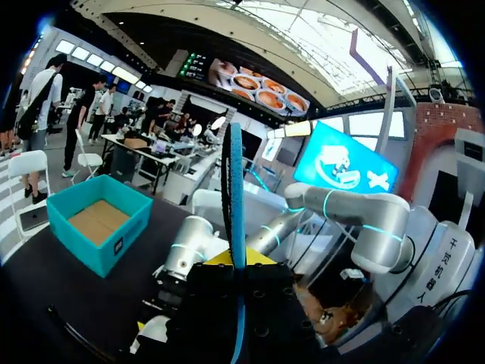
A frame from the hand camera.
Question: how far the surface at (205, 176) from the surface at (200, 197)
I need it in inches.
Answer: 86.9in.

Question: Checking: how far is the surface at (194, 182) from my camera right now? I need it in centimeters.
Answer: 243.4cm.

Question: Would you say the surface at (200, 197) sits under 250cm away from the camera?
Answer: Yes.

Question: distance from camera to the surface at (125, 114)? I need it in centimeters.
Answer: 362.7cm.

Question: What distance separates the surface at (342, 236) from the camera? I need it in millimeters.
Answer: 1489mm.

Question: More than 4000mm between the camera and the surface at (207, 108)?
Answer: Yes.

